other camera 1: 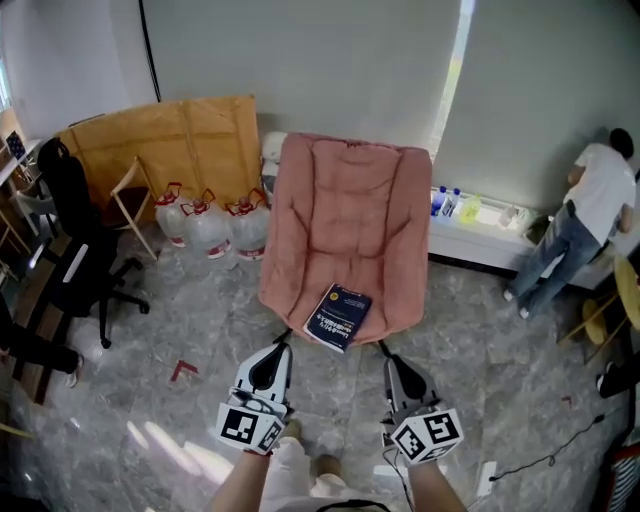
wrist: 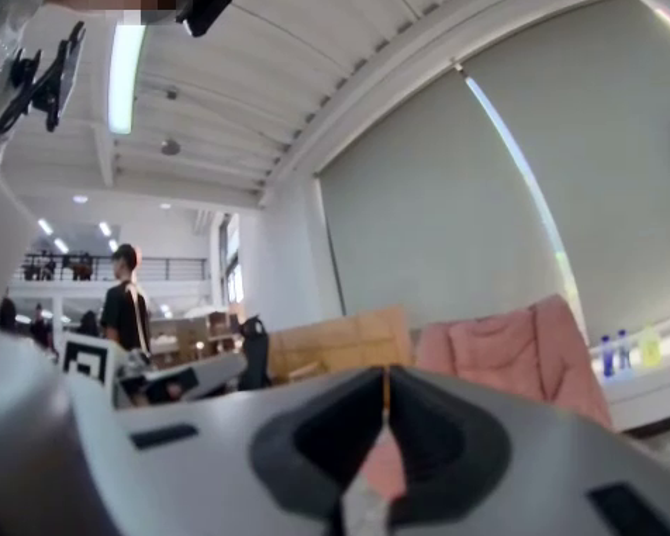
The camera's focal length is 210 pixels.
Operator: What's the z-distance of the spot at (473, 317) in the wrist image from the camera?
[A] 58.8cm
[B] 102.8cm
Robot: B
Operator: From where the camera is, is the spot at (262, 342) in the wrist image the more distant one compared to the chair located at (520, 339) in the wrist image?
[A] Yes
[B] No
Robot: A
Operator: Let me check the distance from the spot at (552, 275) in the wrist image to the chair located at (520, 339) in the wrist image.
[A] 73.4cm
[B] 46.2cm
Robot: B
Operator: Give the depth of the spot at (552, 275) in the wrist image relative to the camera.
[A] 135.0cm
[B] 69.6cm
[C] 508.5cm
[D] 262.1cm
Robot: B
